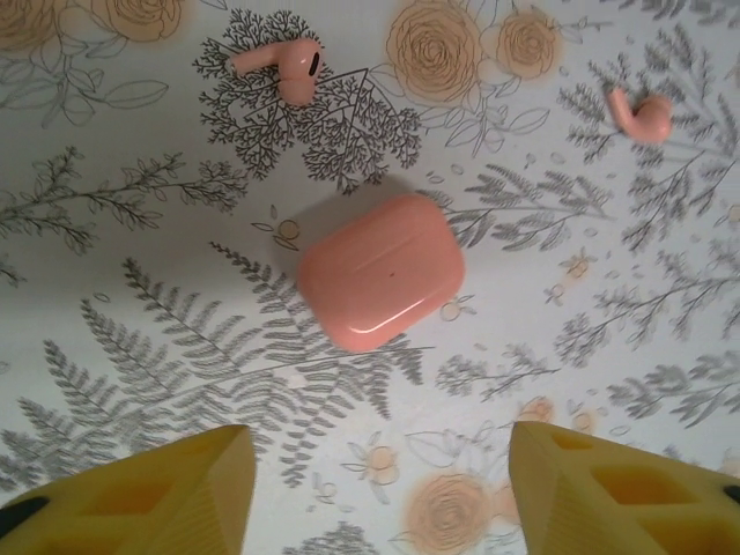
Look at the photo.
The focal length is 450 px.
Please verify whether the lens is less than 30 centimeters from the surface at (491, 487). Format: JSON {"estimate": true}
I'd like to know the distance between the charging case at (382, 272) and the earbuds at (279, 64). Report lengths in cm. Format: JSON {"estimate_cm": 8.0}
What is the distance between the camera and the earbuds at (279, 64)? Report lengths in cm. Format: JSON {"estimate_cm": 15.4}
Determine the distance from the surface at (327, 340) to the surface at (348, 67). Report lengths in cm. Format: JSON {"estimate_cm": 10.4}
Distance of the surface at (491, 487) relative to the surface at (229, 362)? Report lengths in cm. Format: JSON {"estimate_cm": 12.8}
Depth to the charging case at (382, 272), please. Report lengths in cm. Format: JSON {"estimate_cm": 15.7}
Need depth of the surface at (229, 362) from the camera. Report lengths in cm. Format: JSON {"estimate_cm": 16.7}
How far from the camera would you say the surface at (348, 67) is? Report lengths in cm. Format: JSON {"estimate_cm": 16.9}
